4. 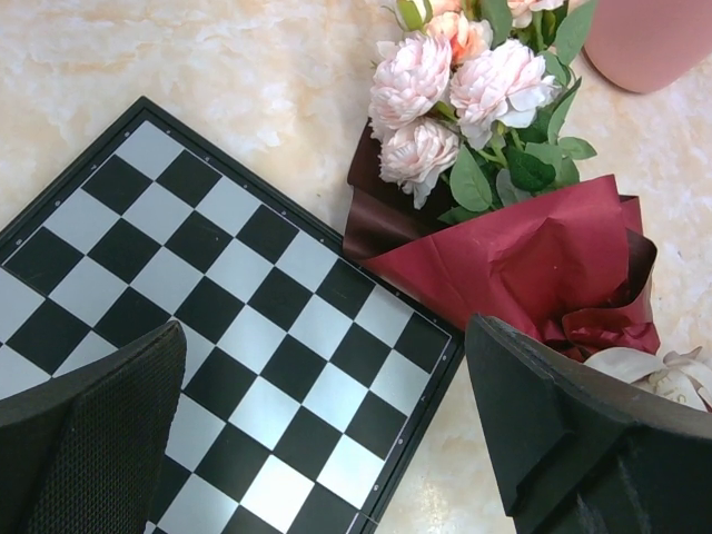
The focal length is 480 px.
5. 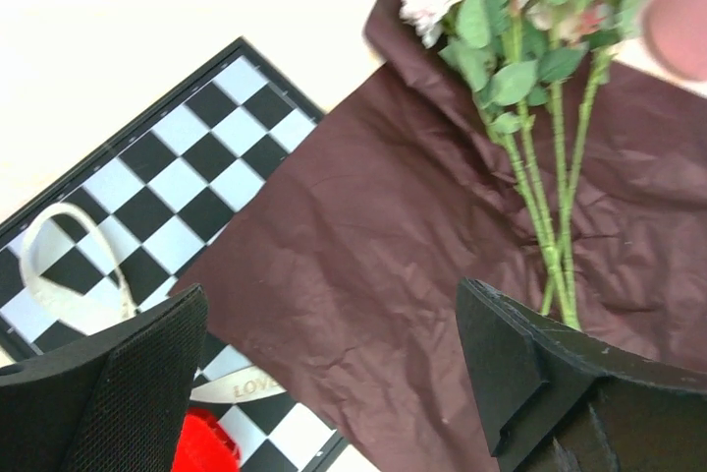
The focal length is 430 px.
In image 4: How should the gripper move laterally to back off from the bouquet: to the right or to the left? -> left
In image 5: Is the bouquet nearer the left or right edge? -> right
